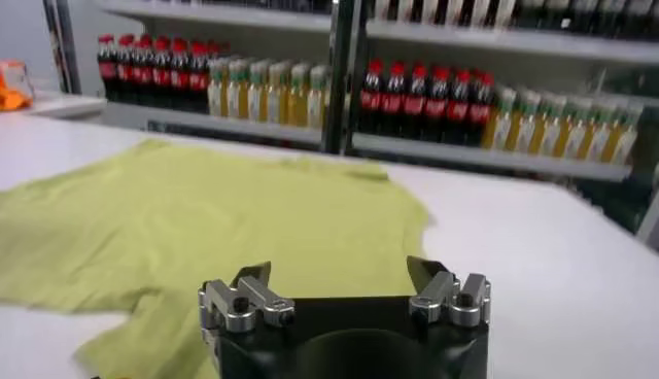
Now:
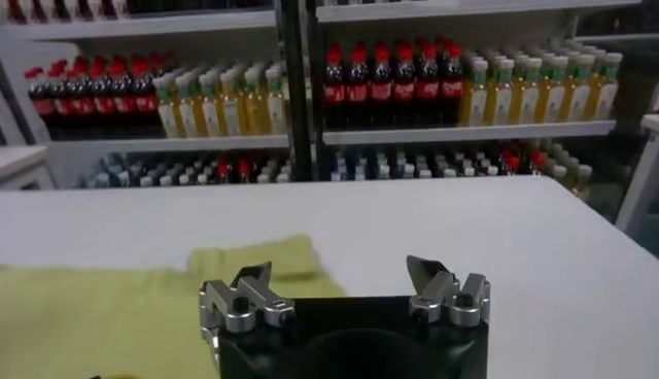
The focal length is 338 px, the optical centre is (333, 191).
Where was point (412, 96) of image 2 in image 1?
[441, 114]
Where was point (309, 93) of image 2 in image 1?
[348, 97]
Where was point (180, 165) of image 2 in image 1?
hidden
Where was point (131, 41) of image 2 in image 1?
[193, 28]
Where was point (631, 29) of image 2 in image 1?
[654, 86]
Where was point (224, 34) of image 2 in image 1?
[278, 35]
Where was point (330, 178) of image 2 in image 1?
hidden
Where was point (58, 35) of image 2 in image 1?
[137, 9]
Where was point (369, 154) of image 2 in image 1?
hidden
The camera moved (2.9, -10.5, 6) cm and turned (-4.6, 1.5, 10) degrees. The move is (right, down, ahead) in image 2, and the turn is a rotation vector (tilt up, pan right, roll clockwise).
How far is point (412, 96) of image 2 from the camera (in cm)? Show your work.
Match in image 1: (441, 114)
Lens distortion: small
Corrected for the turn = (441, 114) rotated by (4.6, -1.5, -10) degrees = (416, 68)
Shift in y = 68 - 96 = -28 px
Pixels from centre = 68 - 191 = -123 px
Depth = (focal length * move down - pixels from centre * move ahead) / shift = (338 * (-10.5) - (-123) * 6) / (-28) = (-3549 - (-738)) / (-28) = -2811 / (-28) = 100.4 cm
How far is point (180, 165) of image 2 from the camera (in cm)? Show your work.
Match in image 1: hidden, so can't triangulate
Estimated depth: about 128.9 cm
